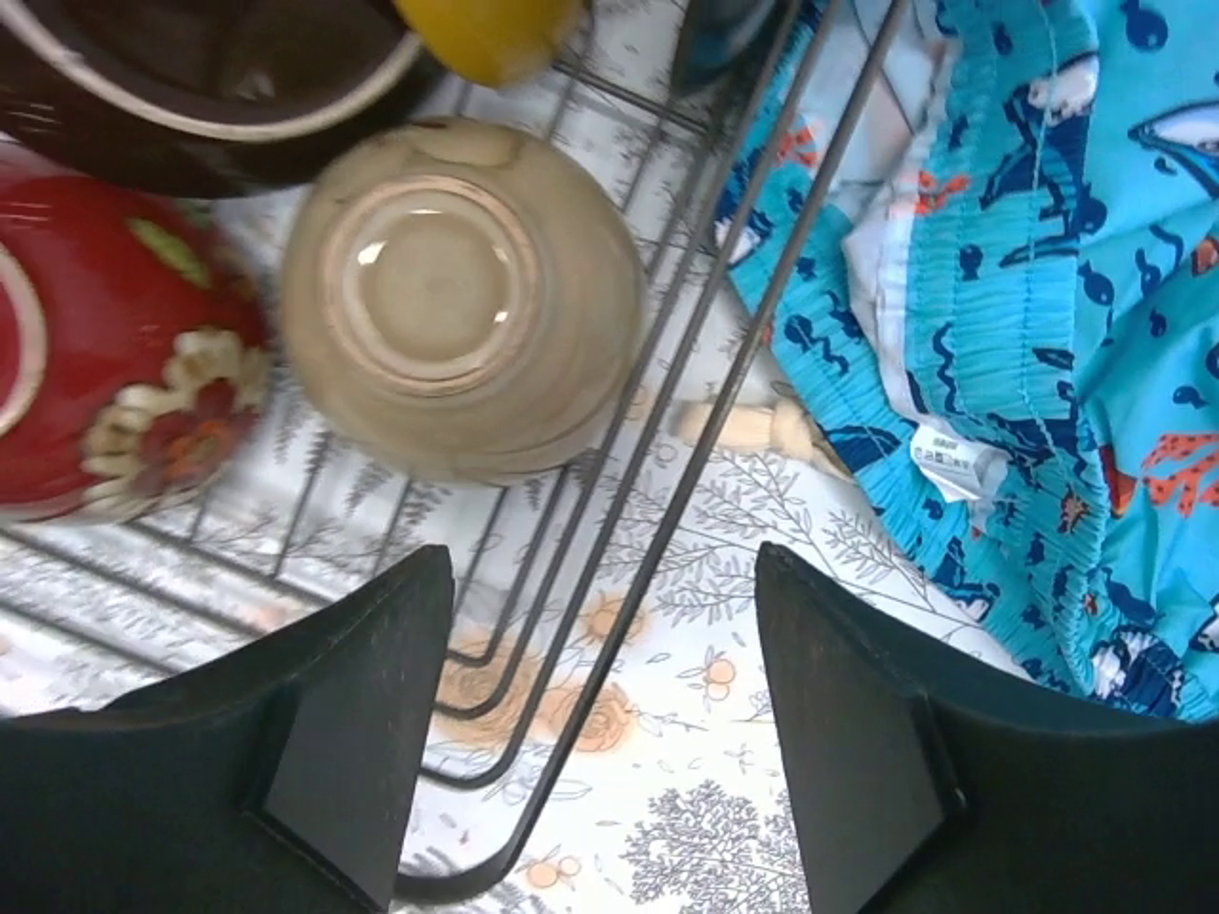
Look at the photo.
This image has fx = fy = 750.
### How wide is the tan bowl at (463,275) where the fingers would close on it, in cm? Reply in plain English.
Side to side, the width of the tan bowl at (463,275) is about 9.3 centimetres.

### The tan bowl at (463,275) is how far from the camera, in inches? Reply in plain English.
Relative to the camera, the tan bowl at (463,275) sits at a depth of 7.1 inches.

